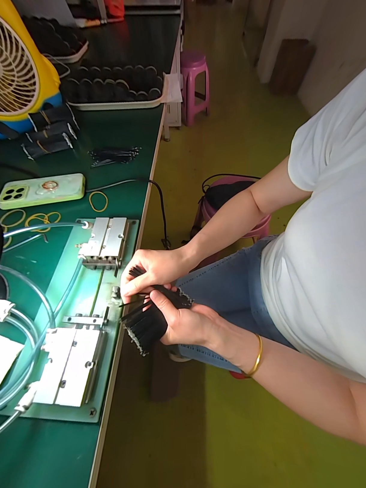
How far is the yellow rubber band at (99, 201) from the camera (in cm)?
37.2
